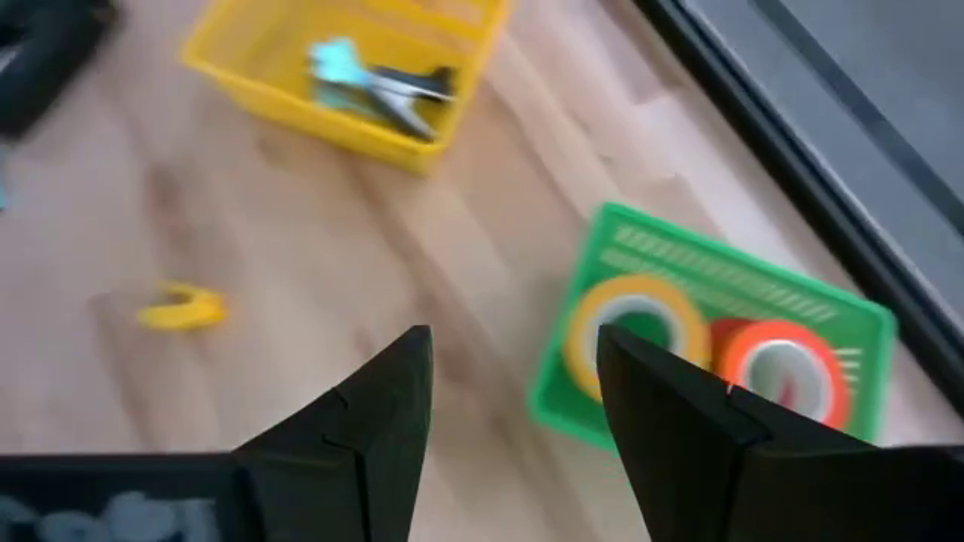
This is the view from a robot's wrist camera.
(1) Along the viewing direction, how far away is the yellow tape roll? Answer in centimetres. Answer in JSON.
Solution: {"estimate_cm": 23.9}
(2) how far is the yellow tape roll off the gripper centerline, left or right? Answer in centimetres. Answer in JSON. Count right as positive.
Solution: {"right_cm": 6.2}
